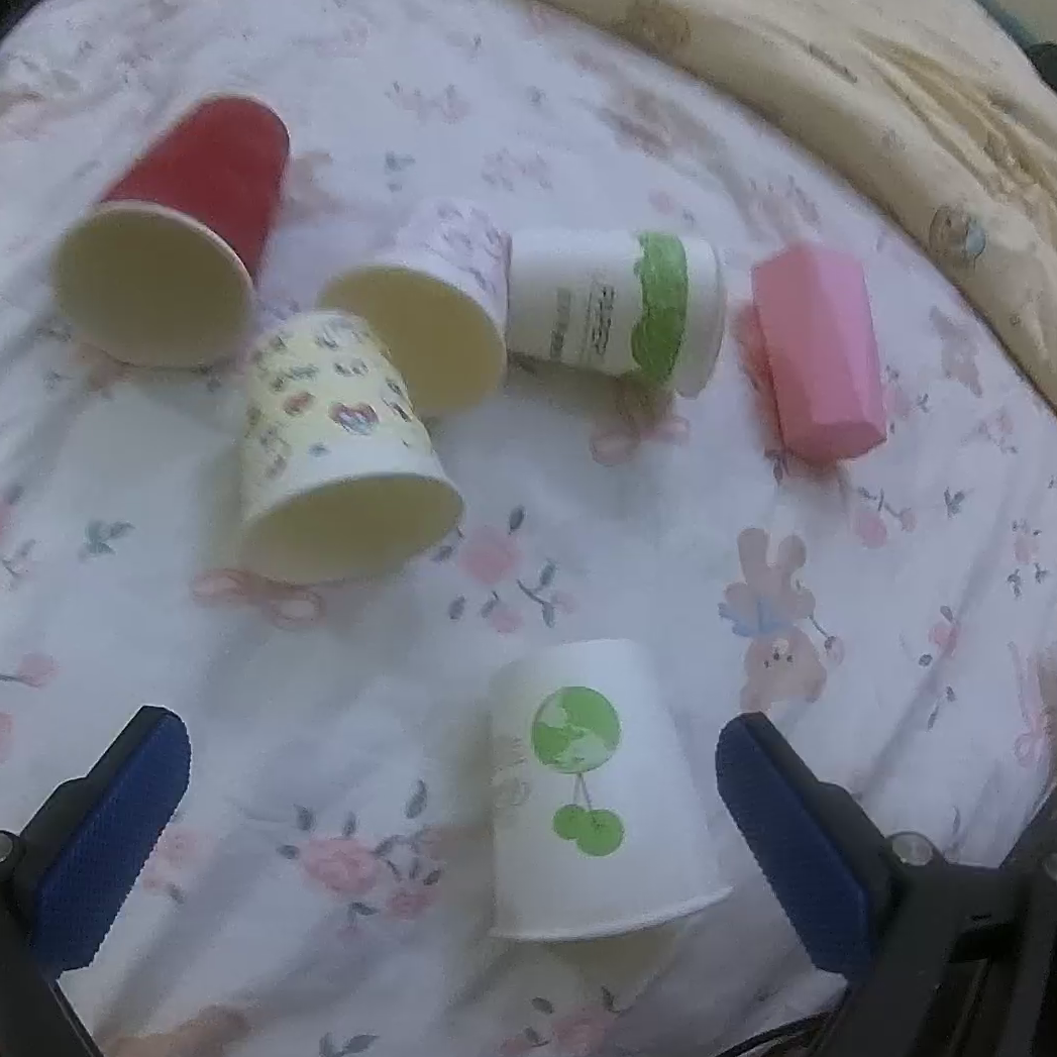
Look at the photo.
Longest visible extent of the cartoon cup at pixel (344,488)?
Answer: 3.4in.
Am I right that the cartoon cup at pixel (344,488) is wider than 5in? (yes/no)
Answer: No.
